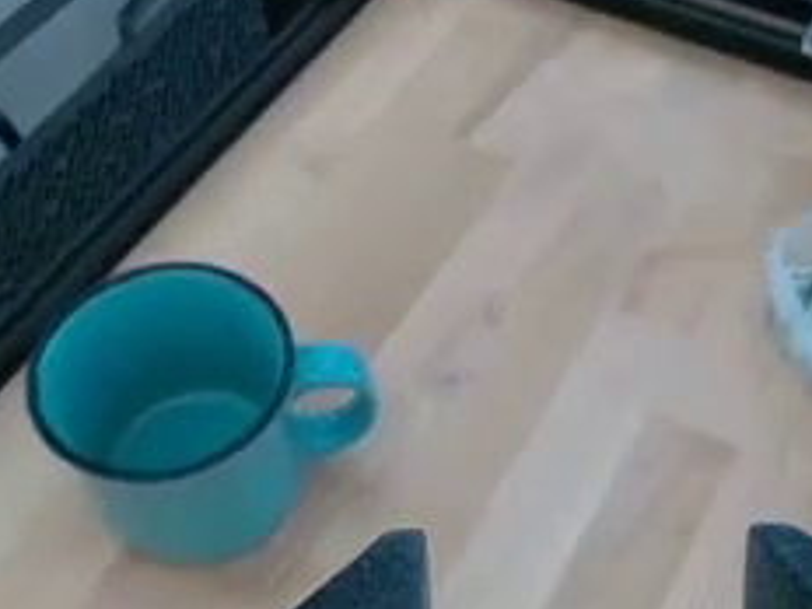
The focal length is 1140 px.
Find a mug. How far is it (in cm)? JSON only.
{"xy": [173, 372], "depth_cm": 53.4}
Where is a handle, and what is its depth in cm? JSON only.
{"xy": [330, 365], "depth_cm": 50.4}
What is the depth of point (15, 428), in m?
0.57
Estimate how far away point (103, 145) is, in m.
1.07
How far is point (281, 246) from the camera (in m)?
0.65
